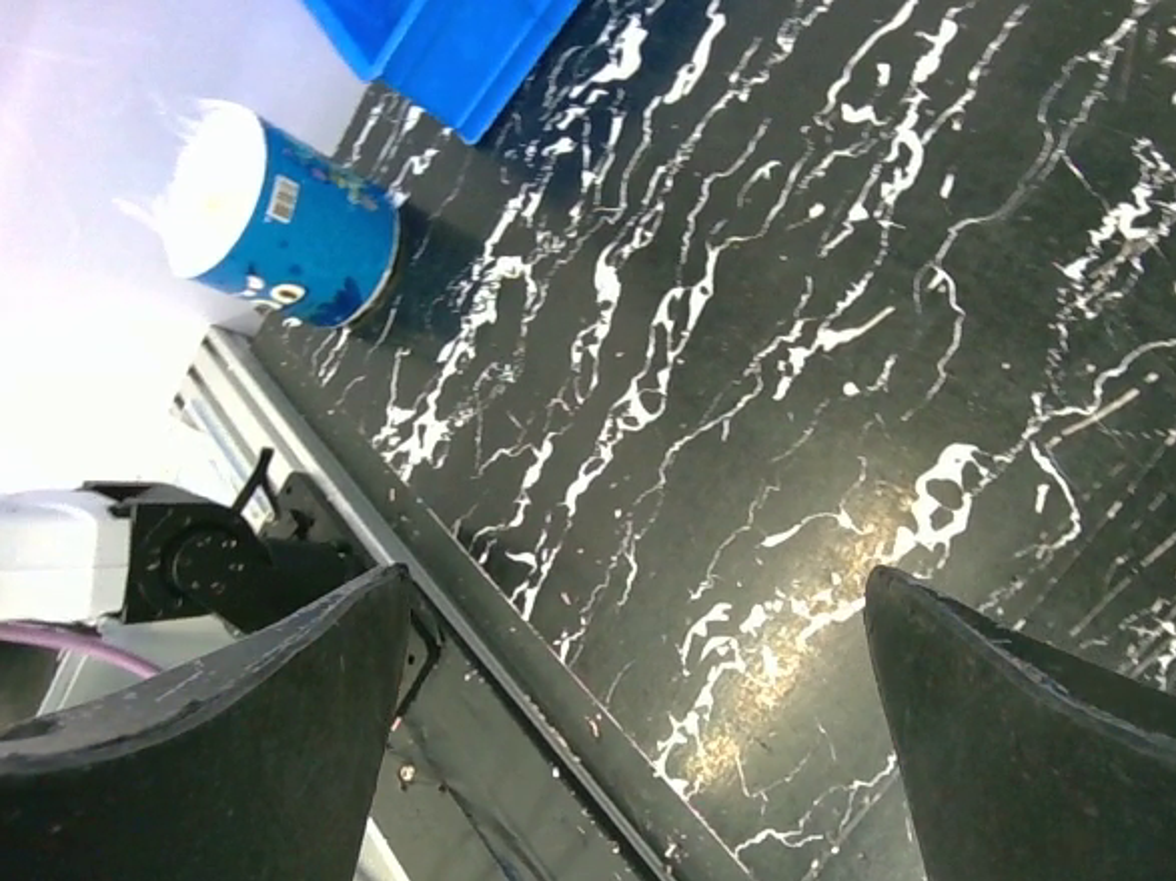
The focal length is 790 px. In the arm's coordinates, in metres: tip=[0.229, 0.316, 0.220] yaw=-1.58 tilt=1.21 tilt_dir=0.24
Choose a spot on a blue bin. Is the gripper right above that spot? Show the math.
Blue bin: pixel (455, 55)
Spot straight below the gripper: (933, 644)
Gap right in the picture ≈ -0.215 m
Gap up in the picture ≈ 0.346 m
Picture right, in the arm's axes = (cos(yaw), sin(yaw)) = (cos(-1.58), sin(-1.58)) = (-0.009, -1.000)
Picture up, in the arm's axes = (-sin(yaw), cos(yaw)) = (1.000, -0.009)
Move = gap right × picture right + gap up × picture up = -0.215 × (-0.009, -1.000) + 0.346 × (1.000, -0.009) = (0.348, 0.212) m
Target = tip + move = (0.229, 0.316) + (0.348, 0.212) = (0.577, 0.528) m
Distance to move = √(0.348² + 0.212²) = 0.407 m
Lined up (within 0.02 m)? 0.407 ≥ 0.02, so no
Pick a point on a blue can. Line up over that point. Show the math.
Blue can: pixel (273, 225)
Spot straight below the gripper: (933, 644)
Gap right in the picture ≈ -0.329 m
Gap up in the picture ≈ 0.258 m
Picture right, in the arm's axes = (cos(yaw), sin(yaw)) = (cos(-1.58), sin(-1.58)) = (-0.009, -1.000)
Picture up, in the arm's axes = (-sin(yaw), cos(yaw)) = (1.000, -0.009)
Move = gap right × picture right + gap up × picture up = -0.329 × (-0.009, -1.000) + 0.258 × (1.000, -0.009) = (0.261, 0.327) m
Target = tip + move = (0.229, 0.316) + (0.261, 0.327) = (0.490, 0.643) m
Distance to move = √(0.261² + 0.327²) = 0.418 m
Lined up before the move (within 0.02 m)? 0.418 ≥ 0.02, so no
